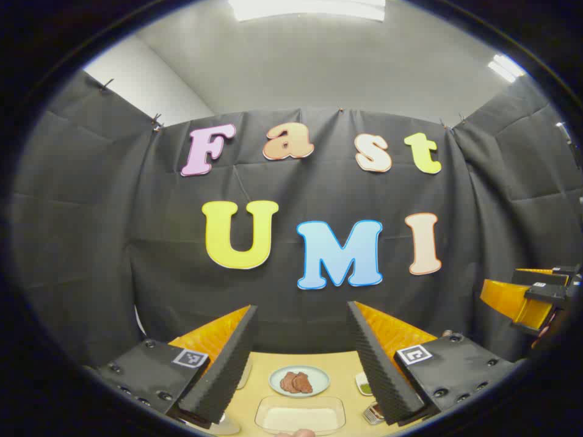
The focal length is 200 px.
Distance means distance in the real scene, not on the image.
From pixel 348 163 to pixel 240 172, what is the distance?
1.748 feet

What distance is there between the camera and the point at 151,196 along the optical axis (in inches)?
36.29

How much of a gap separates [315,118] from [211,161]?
2.109ft

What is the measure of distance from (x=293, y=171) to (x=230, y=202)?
0.345m

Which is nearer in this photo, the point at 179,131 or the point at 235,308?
the point at 235,308

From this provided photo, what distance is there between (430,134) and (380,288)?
0.957m

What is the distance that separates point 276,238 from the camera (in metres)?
0.842

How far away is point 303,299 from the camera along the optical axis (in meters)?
0.775

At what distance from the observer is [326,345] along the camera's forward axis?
0.723 metres

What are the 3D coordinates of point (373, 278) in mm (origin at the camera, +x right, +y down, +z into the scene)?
(349, 292, 746)

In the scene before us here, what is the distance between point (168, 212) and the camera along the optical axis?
0.898 m

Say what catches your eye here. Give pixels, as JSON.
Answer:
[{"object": "rice tray", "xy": [300, 415]}]

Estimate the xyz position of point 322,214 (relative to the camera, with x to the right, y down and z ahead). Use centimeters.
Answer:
(13.3, -2.0, 84.0)

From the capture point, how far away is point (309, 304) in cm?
76.9

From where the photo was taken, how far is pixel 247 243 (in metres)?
0.851

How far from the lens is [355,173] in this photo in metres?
0.857

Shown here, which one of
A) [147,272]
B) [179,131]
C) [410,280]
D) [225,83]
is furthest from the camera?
[225,83]
